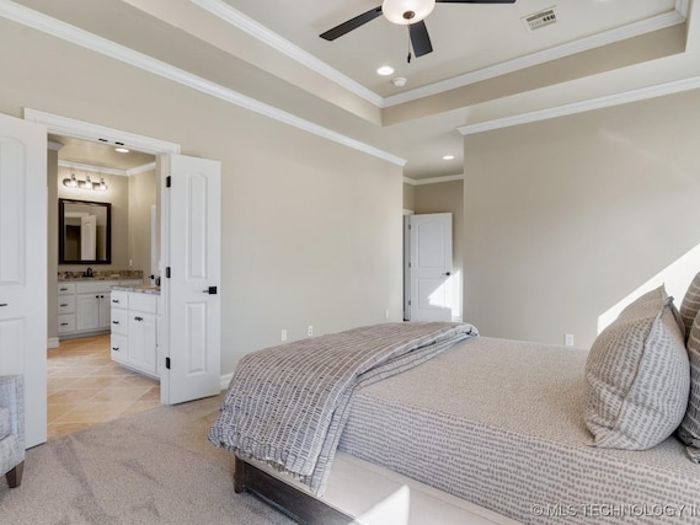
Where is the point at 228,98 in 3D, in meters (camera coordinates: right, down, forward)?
(-1.12, -1.51, 3.60)

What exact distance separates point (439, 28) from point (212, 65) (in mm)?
1813

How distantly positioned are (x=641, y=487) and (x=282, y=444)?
3.75ft

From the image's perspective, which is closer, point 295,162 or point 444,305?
point 295,162

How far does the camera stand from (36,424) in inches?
97.4

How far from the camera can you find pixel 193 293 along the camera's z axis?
10.7 feet

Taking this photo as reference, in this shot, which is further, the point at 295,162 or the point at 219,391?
the point at 295,162

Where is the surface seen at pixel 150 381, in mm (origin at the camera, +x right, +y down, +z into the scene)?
(-1942, 1166, 3834)

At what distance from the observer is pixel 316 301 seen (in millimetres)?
4559

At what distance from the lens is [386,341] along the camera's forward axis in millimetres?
2021

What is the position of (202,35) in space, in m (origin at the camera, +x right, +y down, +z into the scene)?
(-1.03, -1.59, 2.74)

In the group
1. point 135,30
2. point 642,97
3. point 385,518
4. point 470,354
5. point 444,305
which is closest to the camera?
point 385,518

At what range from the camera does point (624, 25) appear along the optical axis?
2.91 meters

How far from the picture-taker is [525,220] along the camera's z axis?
4.11 metres

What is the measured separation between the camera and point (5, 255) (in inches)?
92.7

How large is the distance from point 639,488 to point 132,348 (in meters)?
4.27

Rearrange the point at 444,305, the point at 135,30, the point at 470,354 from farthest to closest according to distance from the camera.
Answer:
1. the point at 444,305
2. the point at 135,30
3. the point at 470,354

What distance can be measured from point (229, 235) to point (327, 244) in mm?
1361

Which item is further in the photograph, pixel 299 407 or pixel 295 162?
pixel 295 162

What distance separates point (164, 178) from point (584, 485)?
3.31 m

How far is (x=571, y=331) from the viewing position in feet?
12.5

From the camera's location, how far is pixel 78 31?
8.74 feet

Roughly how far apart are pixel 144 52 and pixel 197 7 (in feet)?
1.86
